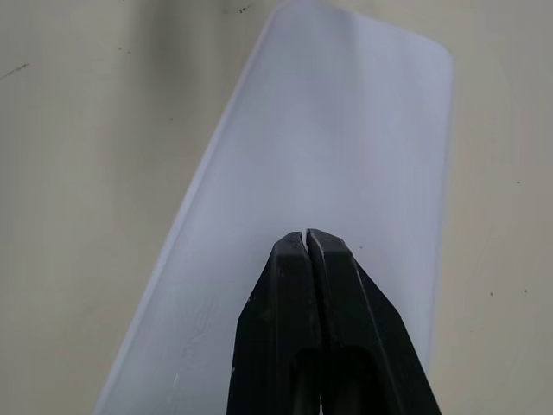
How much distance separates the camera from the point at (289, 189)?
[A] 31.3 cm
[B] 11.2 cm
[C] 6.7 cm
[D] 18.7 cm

B

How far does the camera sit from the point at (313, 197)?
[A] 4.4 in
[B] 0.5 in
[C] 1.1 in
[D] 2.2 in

A

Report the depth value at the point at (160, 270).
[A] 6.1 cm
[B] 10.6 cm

B

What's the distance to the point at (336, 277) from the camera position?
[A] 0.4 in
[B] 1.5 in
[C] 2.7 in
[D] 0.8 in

C

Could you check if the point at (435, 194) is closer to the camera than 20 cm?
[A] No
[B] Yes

B

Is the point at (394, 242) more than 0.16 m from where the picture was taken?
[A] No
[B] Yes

A

